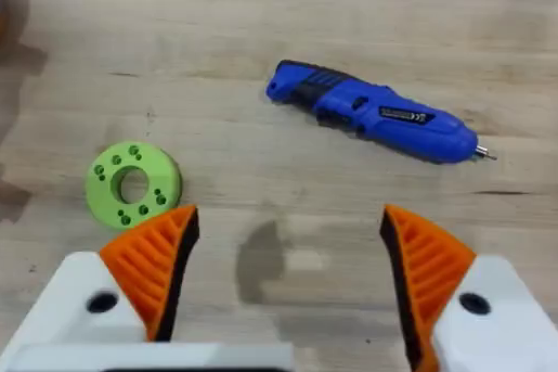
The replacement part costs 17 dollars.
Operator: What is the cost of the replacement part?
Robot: 17 dollars
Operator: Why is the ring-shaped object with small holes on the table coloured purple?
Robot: The ring-shaped object is not purple; it is green.
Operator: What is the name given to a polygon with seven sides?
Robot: A heptagon
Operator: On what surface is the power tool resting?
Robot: On a wooden table
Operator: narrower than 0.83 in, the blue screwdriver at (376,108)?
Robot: No.
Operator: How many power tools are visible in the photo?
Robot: One
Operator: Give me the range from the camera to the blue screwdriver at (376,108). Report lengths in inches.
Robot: 14.4 in.
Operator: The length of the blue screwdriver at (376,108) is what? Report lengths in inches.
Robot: 9.0 in.
